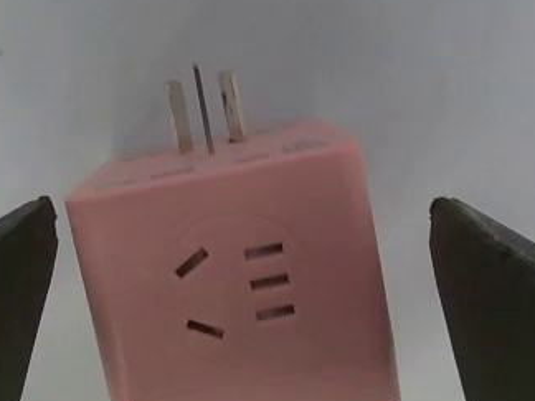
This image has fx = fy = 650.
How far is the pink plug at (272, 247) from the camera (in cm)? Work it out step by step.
Real span ≈ 5.8 cm
Opposite edges: (87, 288), (372, 225)
Apparent span = √((372 - 87)² + (288 - 225)²) = 292 px
Depth = focal length × real span / apparent span = 650 × 5.8 / 292 = 12.9 cm
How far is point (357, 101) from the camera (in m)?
0.185
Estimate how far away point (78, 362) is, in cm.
18.8
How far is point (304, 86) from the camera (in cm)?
18.4
